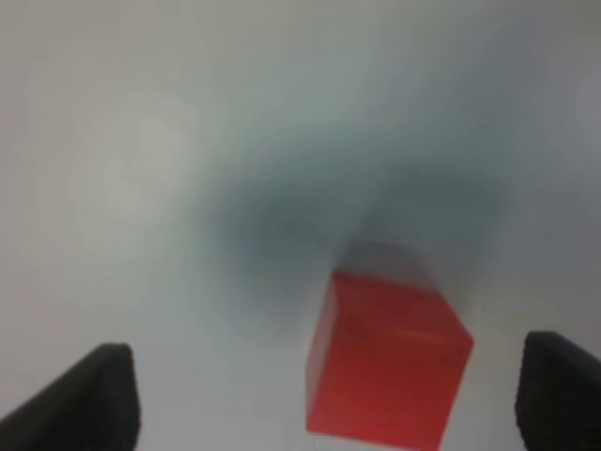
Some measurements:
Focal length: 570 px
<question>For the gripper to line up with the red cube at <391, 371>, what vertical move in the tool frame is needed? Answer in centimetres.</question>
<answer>Down: 2.5 centimeters</answer>
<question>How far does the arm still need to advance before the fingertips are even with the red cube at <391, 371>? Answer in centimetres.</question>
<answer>Approx. 3.1 centimeters</answer>
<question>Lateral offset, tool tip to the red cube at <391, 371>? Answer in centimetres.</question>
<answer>Right: 2.3 centimeters</answer>
